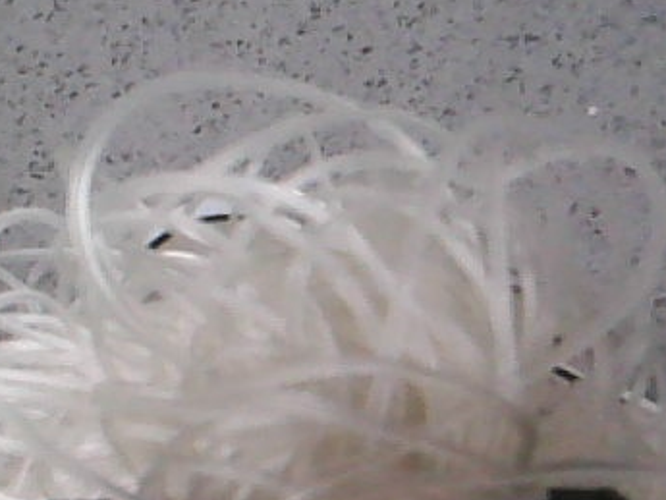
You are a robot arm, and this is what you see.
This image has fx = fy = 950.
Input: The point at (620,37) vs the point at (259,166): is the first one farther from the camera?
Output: Yes.
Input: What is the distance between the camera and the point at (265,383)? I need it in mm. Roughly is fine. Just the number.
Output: 111
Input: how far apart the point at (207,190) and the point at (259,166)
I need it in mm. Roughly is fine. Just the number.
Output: 74
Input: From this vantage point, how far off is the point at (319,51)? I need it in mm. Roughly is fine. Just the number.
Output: 243
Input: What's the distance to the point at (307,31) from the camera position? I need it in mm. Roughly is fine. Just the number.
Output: 245
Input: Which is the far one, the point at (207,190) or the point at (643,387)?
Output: point at (643,387)
